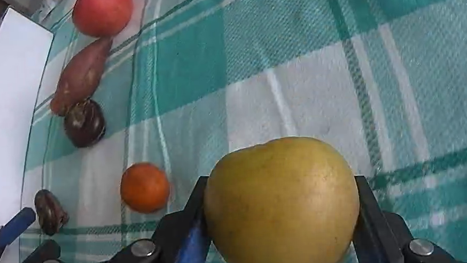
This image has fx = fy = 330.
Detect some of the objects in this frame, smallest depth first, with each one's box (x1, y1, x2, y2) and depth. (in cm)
1. small orange fruit: [120, 162, 170, 213]; 17.8 cm
2. dark brown dried fruit: [34, 189, 69, 236]; 23.2 cm
3. dark brown dried fruit: [64, 99, 106, 148]; 24.8 cm
4. reddish brown sweet potato: [50, 37, 112, 116]; 27.2 cm

